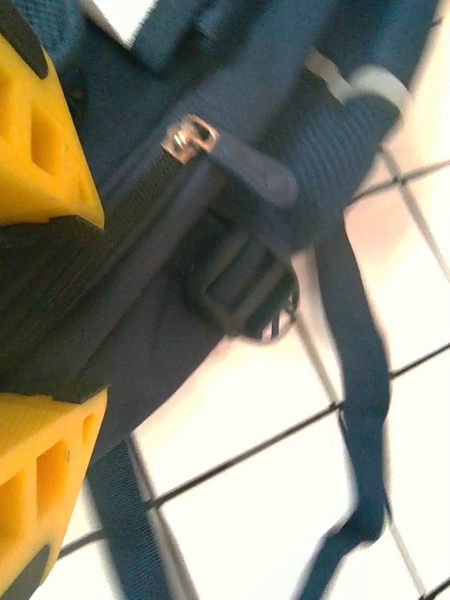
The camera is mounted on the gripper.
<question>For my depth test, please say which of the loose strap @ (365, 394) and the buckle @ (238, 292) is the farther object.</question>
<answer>the loose strap</answer>
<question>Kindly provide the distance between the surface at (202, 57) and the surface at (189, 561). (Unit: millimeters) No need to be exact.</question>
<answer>around 204mm</answer>
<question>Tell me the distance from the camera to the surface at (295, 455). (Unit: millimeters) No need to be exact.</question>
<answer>around 182mm</answer>
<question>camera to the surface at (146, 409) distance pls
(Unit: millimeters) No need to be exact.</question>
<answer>around 148mm</answer>
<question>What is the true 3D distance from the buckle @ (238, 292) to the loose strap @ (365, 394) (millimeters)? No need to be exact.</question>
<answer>around 99mm</answer>
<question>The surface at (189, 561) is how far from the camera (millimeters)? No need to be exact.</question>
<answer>around 164mm</answer>
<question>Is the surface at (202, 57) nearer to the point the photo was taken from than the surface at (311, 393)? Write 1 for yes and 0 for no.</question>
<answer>1</answer>
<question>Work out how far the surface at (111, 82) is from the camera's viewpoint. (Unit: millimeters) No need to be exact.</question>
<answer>around 125mm</answer>
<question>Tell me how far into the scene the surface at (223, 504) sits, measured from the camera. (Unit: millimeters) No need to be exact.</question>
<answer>around 171mm</answer>
